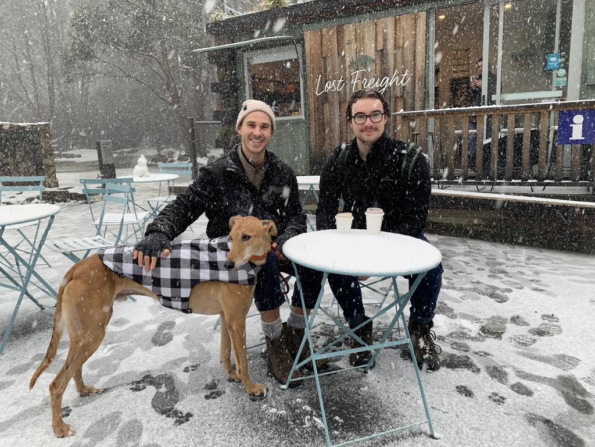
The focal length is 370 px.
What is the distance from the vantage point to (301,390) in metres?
2.14

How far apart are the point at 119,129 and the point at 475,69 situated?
67.9 feet

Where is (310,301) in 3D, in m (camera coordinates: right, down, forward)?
(0.08, 0.49, 2.34)

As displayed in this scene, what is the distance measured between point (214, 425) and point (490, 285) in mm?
2985

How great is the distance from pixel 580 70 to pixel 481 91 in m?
1.45

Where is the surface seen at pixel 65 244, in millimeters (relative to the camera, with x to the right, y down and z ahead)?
(-1928, 171, 3061)

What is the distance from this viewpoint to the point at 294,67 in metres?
8.05

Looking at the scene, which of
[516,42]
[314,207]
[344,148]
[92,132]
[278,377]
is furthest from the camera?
[92,132]

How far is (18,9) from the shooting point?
945 inches

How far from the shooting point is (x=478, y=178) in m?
5.30

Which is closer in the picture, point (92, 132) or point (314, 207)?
point (314, 207)

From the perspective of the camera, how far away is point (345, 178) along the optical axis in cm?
262

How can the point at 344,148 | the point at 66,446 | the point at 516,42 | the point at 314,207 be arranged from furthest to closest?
the point at 516,42, the point at 314,207, the point at 344,148, the point at 66,446

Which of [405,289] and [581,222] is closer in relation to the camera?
[405,289]

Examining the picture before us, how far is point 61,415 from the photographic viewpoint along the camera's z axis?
6.39 ft

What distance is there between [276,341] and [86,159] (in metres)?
22.5

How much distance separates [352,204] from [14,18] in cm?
3144

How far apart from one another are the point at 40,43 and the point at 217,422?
3161 centimetres

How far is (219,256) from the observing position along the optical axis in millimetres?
1896

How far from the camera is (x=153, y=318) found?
3145mm

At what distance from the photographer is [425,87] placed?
6727mm

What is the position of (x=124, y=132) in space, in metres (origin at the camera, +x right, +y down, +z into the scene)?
(-10.87, -5.66, 23.09)

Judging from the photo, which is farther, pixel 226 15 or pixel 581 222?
pixel 226 15
